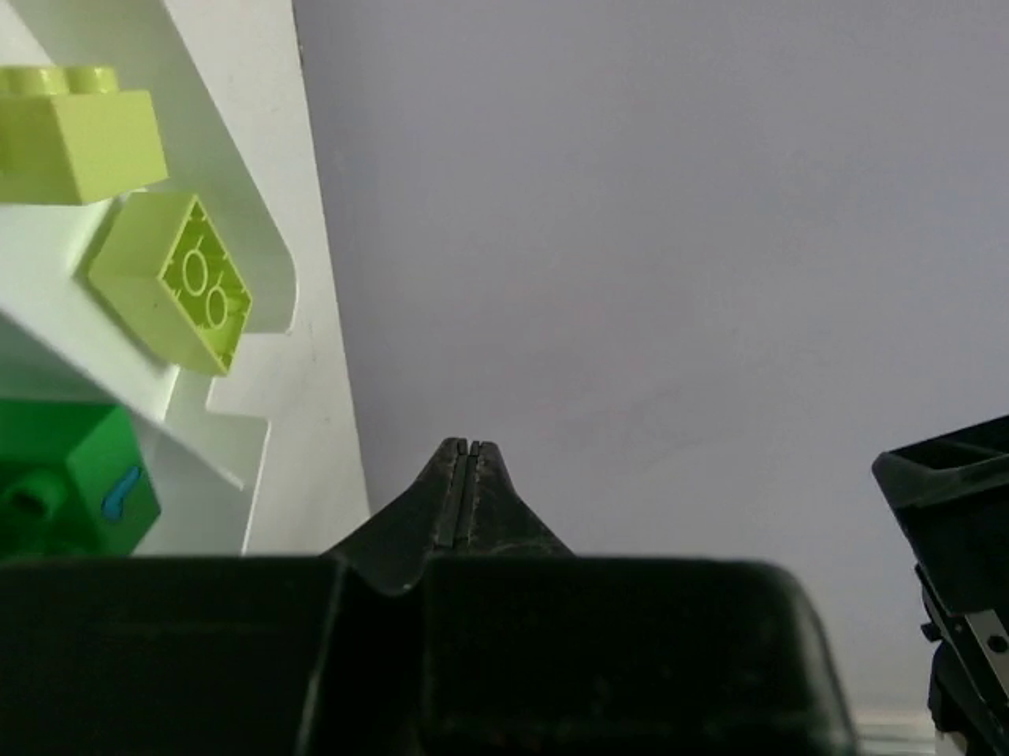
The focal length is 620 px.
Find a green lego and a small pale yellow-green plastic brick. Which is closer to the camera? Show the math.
Green lego: pixel (79, 137), depth ≈ 11.4 cm
Small pale yellow-green plastic brick: pixel (163, 268), depth ≈ 15.7 cm
Depths: 11.4 < 15.7
Closer: green lego
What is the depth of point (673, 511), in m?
0.581
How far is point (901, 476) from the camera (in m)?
0.216
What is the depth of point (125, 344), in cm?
17.5
